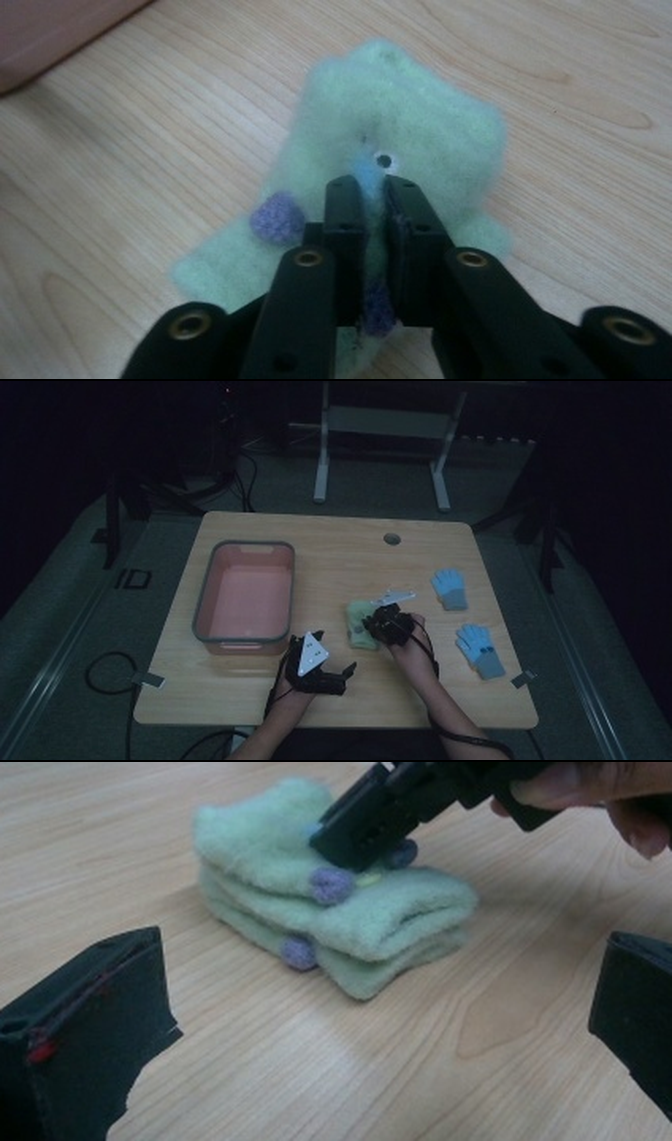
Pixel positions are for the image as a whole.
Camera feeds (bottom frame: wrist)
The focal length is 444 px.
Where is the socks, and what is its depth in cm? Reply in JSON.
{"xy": [355, 903], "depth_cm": 16.6}
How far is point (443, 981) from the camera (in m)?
0.178
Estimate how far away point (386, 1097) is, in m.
0.139
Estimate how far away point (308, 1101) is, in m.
0.138
